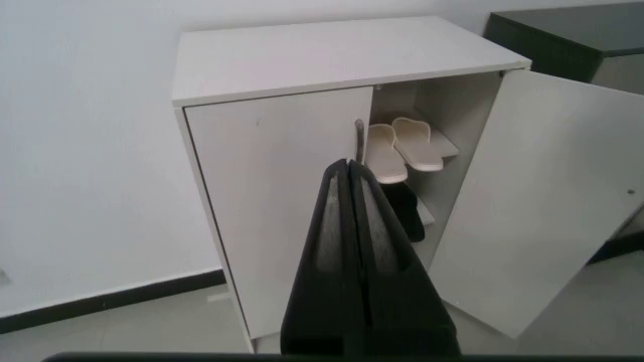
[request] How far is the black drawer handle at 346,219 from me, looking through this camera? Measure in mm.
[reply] not in the image
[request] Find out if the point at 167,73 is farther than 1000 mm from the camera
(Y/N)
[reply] N
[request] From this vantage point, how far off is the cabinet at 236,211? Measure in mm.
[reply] 483
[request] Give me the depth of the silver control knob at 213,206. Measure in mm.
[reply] not in this picture
